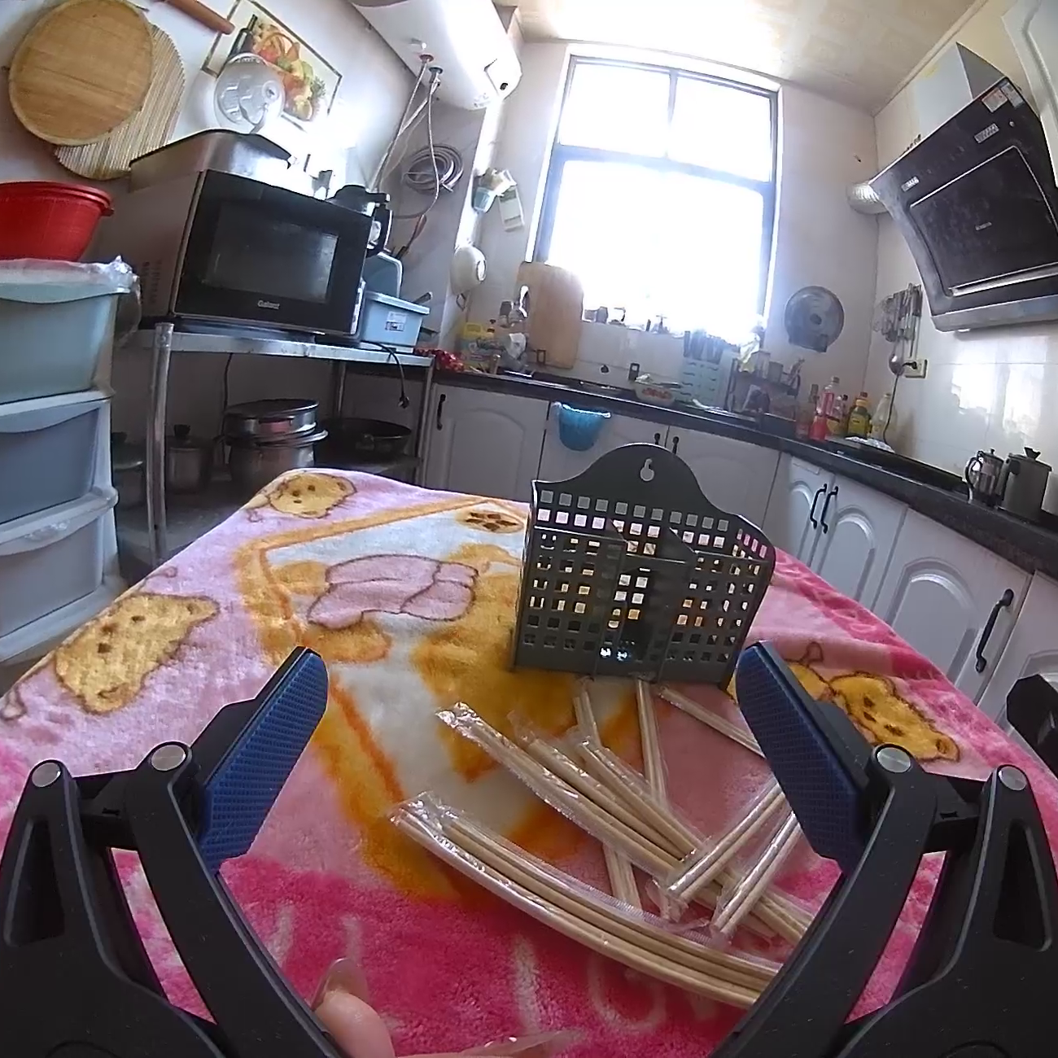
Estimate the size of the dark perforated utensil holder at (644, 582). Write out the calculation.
True size ≈ 17.3 cm
Edge pixels: (636, 676), (660, 448)
Size in pixels = sqrt((660 - 636)^2 + (676 - 448)^2) = 229 px
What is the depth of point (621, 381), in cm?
213.2
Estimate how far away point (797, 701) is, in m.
0.082
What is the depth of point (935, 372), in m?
1.317
